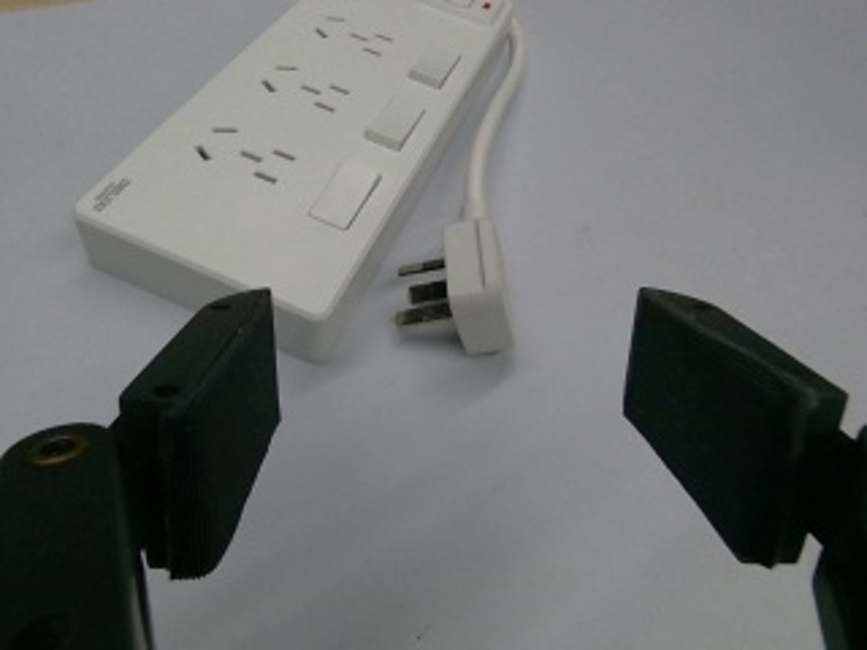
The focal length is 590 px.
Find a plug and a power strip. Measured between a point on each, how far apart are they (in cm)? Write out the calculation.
Plug: pixel (464, 299), depth ≈ 17.2 cm
Power strip: pixel (261, 196), depth ≈ 19.0 cm
Offset across the image ≈ 7.3 cm
Depth offset = 19.0 - 17.2 = 1.8 cm
Distance = sqrt(offset across the image^2 + depth offset^2) = sqrt(7.3^2 + 1.8^2) = 7.5 cm
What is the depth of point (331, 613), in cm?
14.7
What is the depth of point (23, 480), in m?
0.065
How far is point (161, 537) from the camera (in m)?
0.072
